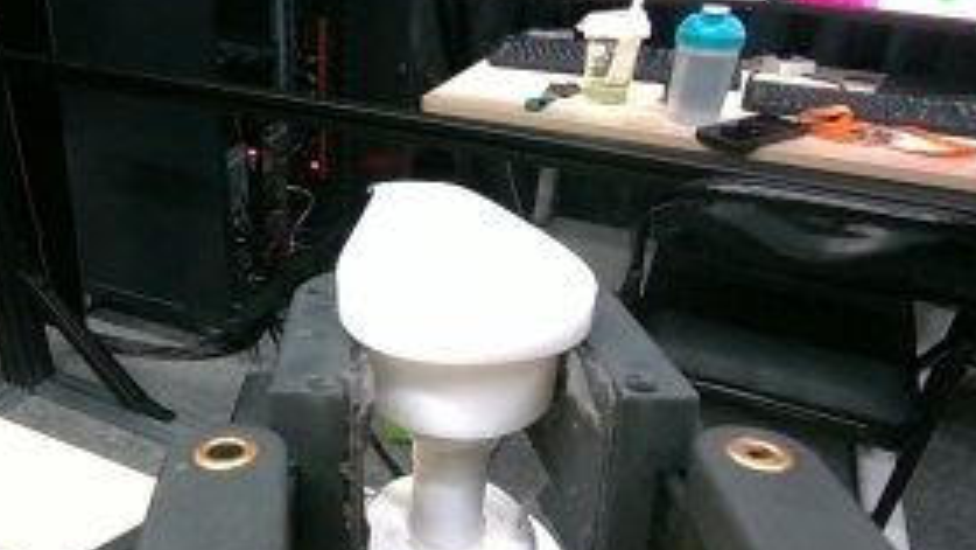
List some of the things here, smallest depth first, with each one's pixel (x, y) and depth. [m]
black smartphone: [746, 134]; 1.020 m
blue shaker bottle: [708, 47]; 1.021 m
clear plastic cup: [613, 40]; 1.134 m
black computer keyboard: [515, 50]; 1.419 m

